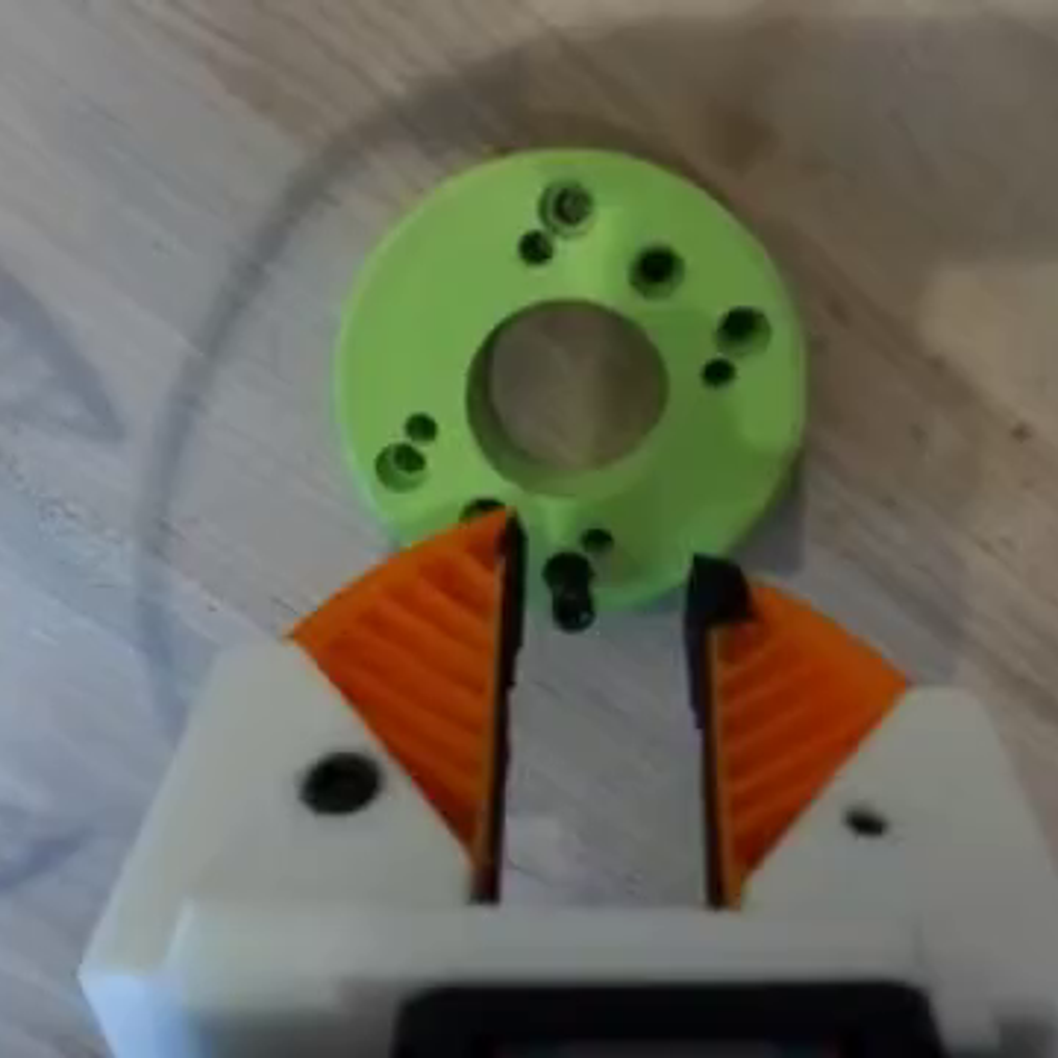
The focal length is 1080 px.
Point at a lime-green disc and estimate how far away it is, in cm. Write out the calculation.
Position in the image: (553, 224)
Endpoints: (355, 287), (795, 453)
Span in pixels = sqrt((795 - 355)^2 + (453 - 287)^2) = 470 px
Actual span ≈ 9.0 cm
Distance = focal length * actual span / span in pixels = 1080 * 9.0 / 470 = 20.7 cm
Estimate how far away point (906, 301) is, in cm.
20.8
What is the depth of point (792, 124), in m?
0.20
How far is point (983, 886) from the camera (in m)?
0.13
